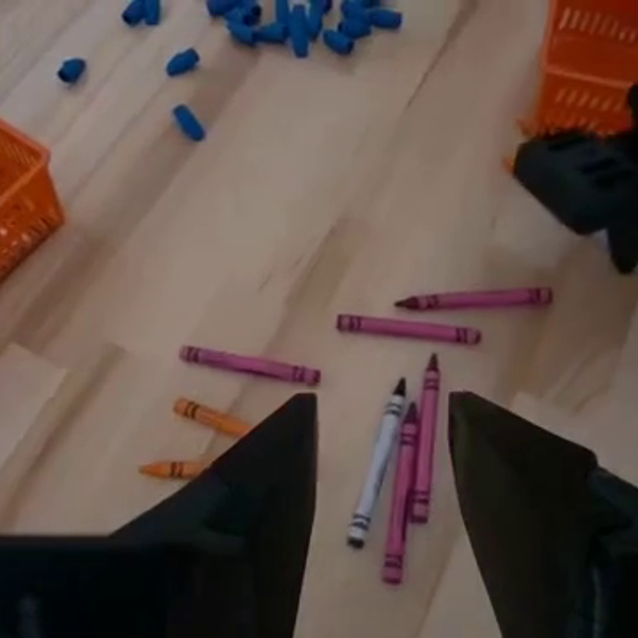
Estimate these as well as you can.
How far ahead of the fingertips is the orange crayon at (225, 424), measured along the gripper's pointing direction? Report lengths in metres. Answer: 0.174 metres.
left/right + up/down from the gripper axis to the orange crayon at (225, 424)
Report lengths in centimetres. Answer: Left by 7.1 centimetres; down by 10.0 centimetres.
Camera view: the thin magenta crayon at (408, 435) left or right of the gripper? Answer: Right.
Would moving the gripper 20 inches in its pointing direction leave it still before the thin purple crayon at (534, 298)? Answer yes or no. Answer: No.
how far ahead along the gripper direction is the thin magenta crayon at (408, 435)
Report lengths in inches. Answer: 6.7 inches.
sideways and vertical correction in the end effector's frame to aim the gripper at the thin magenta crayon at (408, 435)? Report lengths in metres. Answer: Right by 0.026 metres; down by 0.104 metres.
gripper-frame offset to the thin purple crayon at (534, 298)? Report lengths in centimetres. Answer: Right by 10.4 centimetres; down by 4.5 centimetres; forward by 22.6 centimetres.
